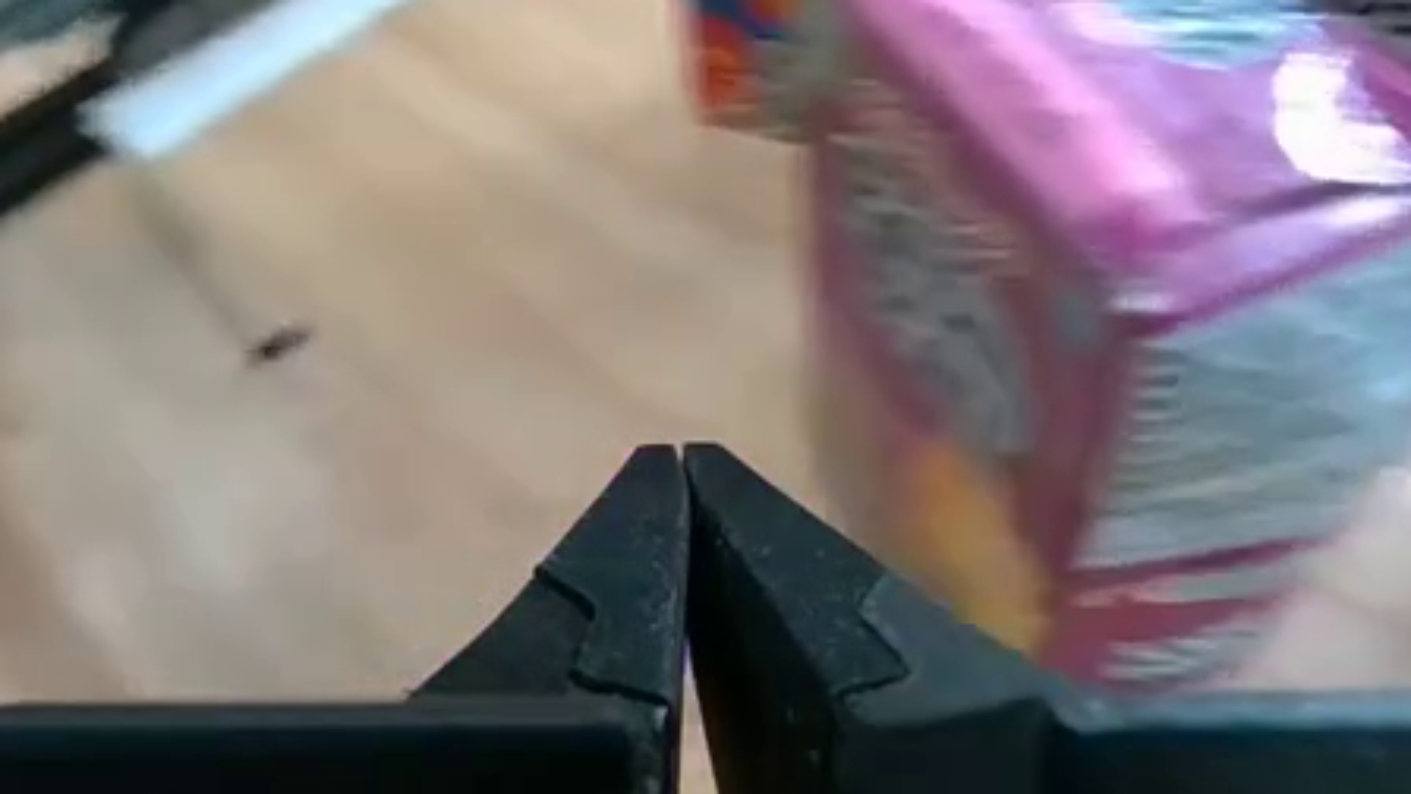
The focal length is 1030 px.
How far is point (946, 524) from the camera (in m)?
0.154
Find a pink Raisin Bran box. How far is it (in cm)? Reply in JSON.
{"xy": [1173, 212], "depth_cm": 9.4}
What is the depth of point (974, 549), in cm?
14.9
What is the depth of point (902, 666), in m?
0.061
